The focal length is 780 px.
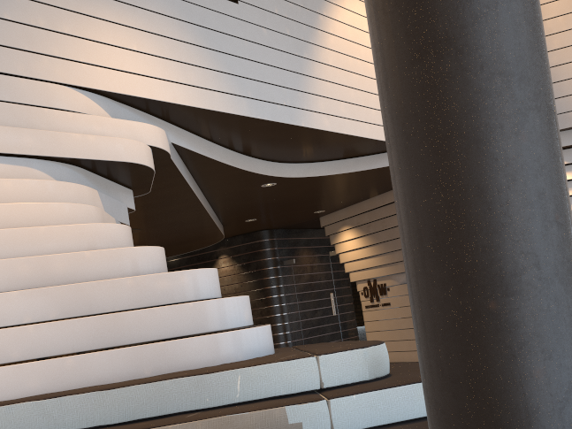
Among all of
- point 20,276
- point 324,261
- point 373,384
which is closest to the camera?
point 373,384

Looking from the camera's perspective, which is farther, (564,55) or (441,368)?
(564,55)

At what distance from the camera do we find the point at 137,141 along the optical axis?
19.2ft

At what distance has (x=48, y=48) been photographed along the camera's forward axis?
5.31 m

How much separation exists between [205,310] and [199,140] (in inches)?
141

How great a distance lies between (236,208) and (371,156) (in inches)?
95.9

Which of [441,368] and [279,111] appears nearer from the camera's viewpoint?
[441,368]

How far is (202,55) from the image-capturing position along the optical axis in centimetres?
668

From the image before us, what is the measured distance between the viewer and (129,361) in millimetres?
3757

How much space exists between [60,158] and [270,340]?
78.0 inches

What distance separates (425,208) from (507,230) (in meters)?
0.18

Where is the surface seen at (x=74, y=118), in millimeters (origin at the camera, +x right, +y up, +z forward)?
(-1449, 651, 5379)

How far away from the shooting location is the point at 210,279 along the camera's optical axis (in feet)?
14.1

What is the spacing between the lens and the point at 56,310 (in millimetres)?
3866

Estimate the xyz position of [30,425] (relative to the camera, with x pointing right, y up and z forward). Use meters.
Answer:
(-1.14, -0.93, 3.33)

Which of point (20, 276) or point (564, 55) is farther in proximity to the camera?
point (564, 55)

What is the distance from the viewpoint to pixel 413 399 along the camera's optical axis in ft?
11.5

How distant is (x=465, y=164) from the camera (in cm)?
166

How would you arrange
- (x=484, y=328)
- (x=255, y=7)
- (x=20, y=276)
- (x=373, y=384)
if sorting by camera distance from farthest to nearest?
1. (x=255, y=7)
2. (x=20, y=276)
3. (x=373, y=384)
4. (x=484, y=328)

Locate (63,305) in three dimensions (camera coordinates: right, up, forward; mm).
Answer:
(-1133, -460, 3886)

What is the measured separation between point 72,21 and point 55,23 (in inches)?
6.6

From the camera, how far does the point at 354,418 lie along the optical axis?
134 inches

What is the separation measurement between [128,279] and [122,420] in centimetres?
87
